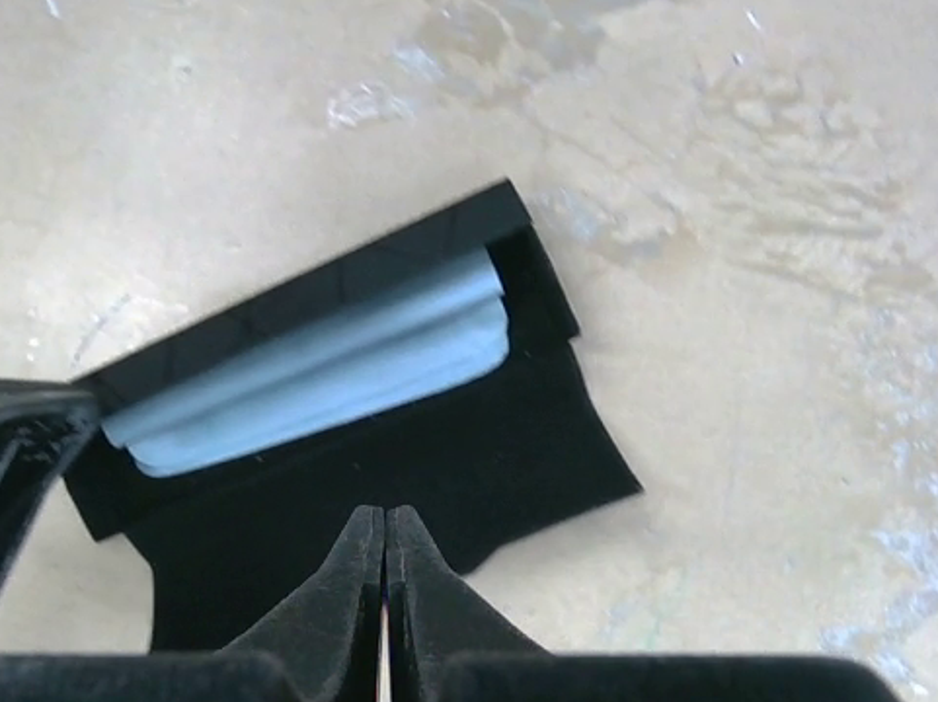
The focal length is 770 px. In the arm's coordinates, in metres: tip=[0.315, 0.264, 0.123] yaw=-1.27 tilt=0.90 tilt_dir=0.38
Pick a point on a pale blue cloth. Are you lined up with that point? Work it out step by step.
Pale blue cloth: at (389, 351)
Where the gripper would land, going straight down: (420, 489)
Gap right in the image ≈ -0.009 m
Gap up in the image ≈ 0.045 m
Image right, in the arm's axes = (cos(yaw), sin(yaw)) = (cos(-1.27), sin(-1.27)) = (0.296, -0.955)
Image up, in the arm's axes = (-sin(yaw), cos(yaw)) = (0.955, 0.296)
Move = gap right · image right + gap up · image up = -0.009 · (0.296, -0.955) + 0.045 · (0.955, 0.296) = (0.040, 0.022) m
Target = tip + move = (0.315, 0.264) + (0.040, 0.022) = (0.355, 0.286) m
Distance to move = √(0.040² + 0.022²) = 0.046 m
Lined up (within 0.02 m)? 0.046 ≥ 0.02, so no
